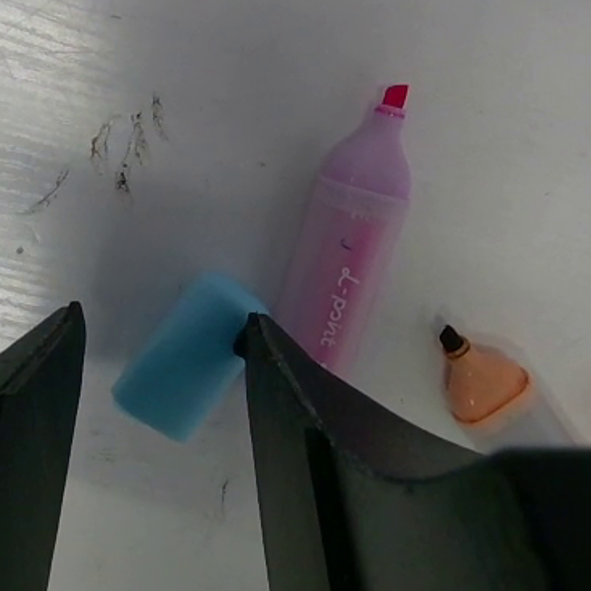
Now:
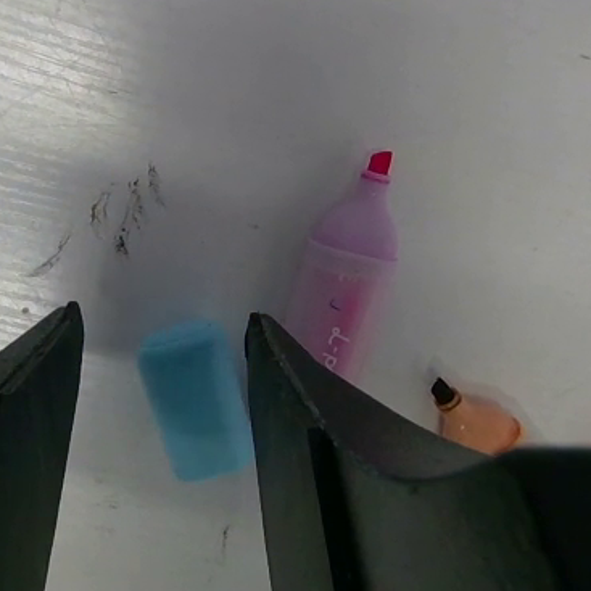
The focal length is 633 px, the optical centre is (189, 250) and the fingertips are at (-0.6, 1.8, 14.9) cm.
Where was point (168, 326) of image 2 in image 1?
[170, 269]
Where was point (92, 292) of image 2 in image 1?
[91, 233]
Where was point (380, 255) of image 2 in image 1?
[393, 192]
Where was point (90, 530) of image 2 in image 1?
[86, 485]
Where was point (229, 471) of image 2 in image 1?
[229, 420]
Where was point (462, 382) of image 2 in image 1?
[471, 331]
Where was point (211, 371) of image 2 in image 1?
[214, 320]
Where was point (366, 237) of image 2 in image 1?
[378, 174]
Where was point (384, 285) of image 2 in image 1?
[395, 225]
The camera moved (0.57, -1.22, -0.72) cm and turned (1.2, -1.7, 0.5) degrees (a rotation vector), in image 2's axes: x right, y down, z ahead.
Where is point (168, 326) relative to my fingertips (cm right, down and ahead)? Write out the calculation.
Same point in image 1: (170, 269)
Lens distortion: small
With the camera's turn undone = (170, 269) rotated by (-1.2, 1.7, -0.5) degrees = (189, 282)
Parallax in y = 282 - 326 = -44 px
Pixels from centre = 282 - 250 = 32 px
Depth = (focal length · move down - pixels from centre · move ahead) / parallax = (633 · (-1.22) - 32 · (-0.72)) / (-44) = (-772.26 - (-23.04)) / (-44) = -749.22 / (-44) = 17.0 cm
Right of the camera = (x - centre x) · depth / focal length = (168 - 189) · 17.0 / 633 = -0.6 cm
Down from the camera = (y - centre y) · depth / focal length = (326 - 250) · 17.0 / 633 = 2.0 cm
Offset = (right, down, depth) - fingertips = (-0.6, 2.0, 17.0) - (-0.6, 1.8, 14.9) = (0.0, 0.2, 2.1) cm
Would the fingertips close on that exact spot? maybe
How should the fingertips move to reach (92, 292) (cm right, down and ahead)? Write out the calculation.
Same point in image 1: (91, 233)
Lens distortion: small
With the camera's turn undone = (91, 233) rotated by (-1.2, 1.7, -0.5) degrees = (110, 247)
Parallax in y = 247 - 292 = -45 px
Pixels from centre = 247 - 250 = -3 px
Depth = (focal length · move down - pixels from centre · move ahead) / parallax = (633 · (-1.22) - (-3) · (-0.72)) / (-45) = (-772.26 - 2.16) / (-45) = -774.42 / (-45) = 17.2 cm
Right of the camera = (x - centre x) · depth / focal length = (92 - 189) · 17.2 / 633 = -2.6 cm
Down from the camera = (y - centre y) · depth / focal length = (292 - 250) · 17.2 / 633 = 1.1 cm
Offset = (right, down, depth) - fingertips = (-2.6, 1.1, 17.2) - (-0.6, 1.8, 14.9) = (-2.0, -0.7, 2.3) cm
Would the fingertips close on that exact spot? no
